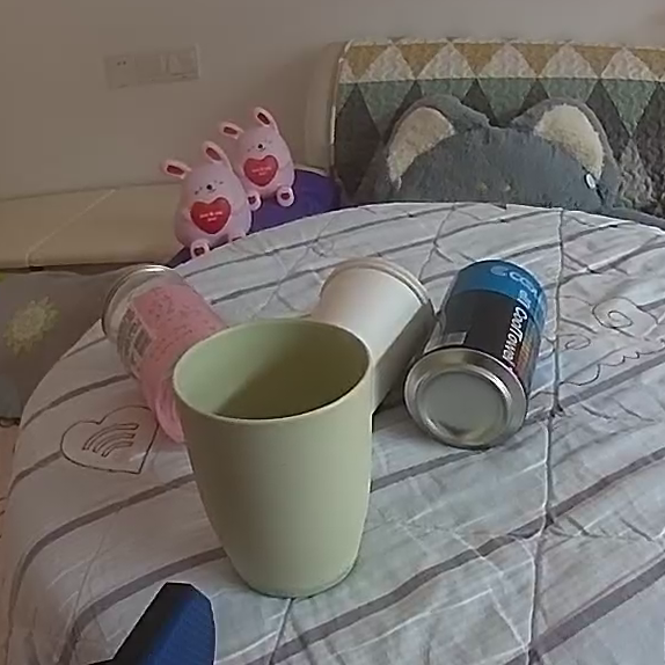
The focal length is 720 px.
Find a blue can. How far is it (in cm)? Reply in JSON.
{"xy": [481, 372], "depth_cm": 35.2}
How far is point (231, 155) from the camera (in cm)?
108.4
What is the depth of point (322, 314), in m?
0.398
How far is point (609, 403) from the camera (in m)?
0.406
